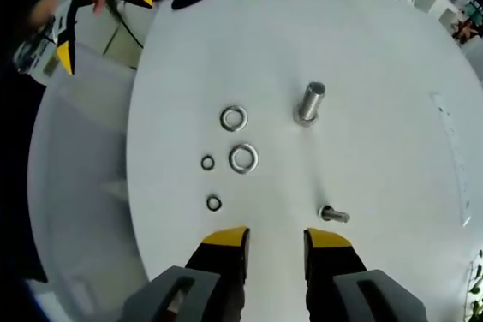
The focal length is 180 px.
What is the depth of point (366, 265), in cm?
17.9
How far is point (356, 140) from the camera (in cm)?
22.2
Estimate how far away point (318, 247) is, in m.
0.082
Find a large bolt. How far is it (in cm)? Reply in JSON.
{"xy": [307, 116], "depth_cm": 21.1}
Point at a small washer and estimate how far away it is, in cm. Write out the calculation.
Pixel: (234, 109)
Endpoints: (220, 118), (247, 118)
Size in pixels = 247 - 220 = 27 px
Physical size ~ 3.5 cm
Depth = focal length * physical size / size in pixels = 180 * 3.5 / 27 = 23.3 cm
